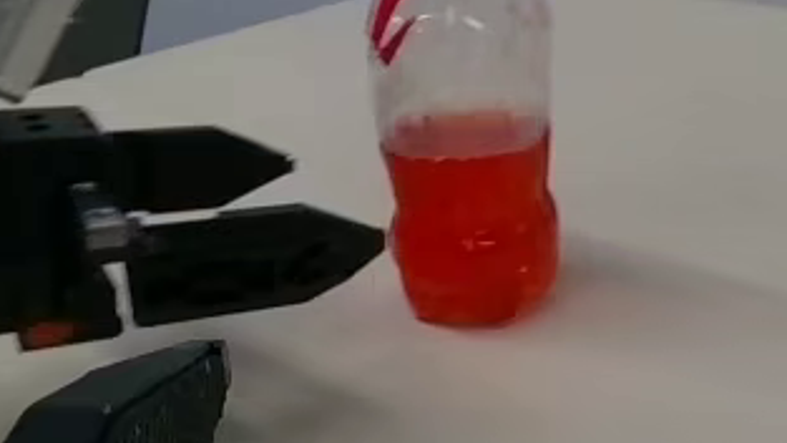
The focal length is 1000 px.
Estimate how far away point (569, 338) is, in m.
0.353
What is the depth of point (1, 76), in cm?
24.8
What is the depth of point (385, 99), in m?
0.319
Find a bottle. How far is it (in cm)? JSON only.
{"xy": [461, 31], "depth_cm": 30.8}
